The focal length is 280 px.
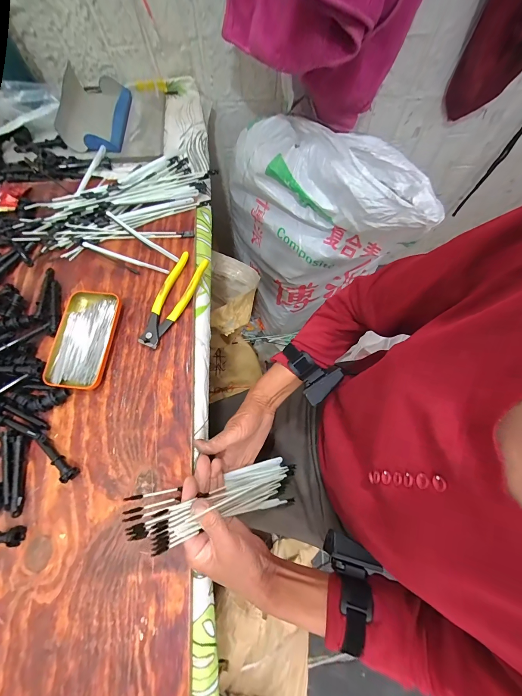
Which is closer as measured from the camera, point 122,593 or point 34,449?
point 122,593

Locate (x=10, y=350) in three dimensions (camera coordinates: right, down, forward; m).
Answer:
(-0.348, 0.004, 0.387)

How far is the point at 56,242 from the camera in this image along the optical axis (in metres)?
0.447

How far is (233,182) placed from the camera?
0.658 metres

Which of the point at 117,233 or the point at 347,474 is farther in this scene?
the point at 117,233

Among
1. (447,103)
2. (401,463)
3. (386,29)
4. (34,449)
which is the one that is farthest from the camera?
(447,103)

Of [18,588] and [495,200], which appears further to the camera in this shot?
[495,200]

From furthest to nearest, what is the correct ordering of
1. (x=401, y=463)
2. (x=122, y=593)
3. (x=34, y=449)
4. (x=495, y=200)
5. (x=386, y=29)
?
1. (x=495, y=200)
2. (x=386, y=29)
3. (x=34, y=449)
4. (x=122, y=593)
5. (x=401, y=463)

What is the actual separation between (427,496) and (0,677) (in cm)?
47.7

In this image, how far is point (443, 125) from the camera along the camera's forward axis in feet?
2.402

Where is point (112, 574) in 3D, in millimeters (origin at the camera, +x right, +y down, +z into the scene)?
(-175, 267, 322)

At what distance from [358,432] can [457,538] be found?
0.149 m

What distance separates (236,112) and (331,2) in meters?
0.392

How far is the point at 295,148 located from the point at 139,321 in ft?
1.389

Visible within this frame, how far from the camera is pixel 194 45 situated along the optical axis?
0.537 metres

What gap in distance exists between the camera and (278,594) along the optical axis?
299 millimetres

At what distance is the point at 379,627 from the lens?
28.9cm

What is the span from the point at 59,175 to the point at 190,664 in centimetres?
76.1

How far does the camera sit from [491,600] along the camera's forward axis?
16.8 cm

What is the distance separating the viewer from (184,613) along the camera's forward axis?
310 mm

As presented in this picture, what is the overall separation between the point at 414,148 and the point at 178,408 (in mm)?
952

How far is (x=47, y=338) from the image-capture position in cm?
41.4

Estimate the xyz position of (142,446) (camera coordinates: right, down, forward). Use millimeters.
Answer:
(-158, 133, 368)
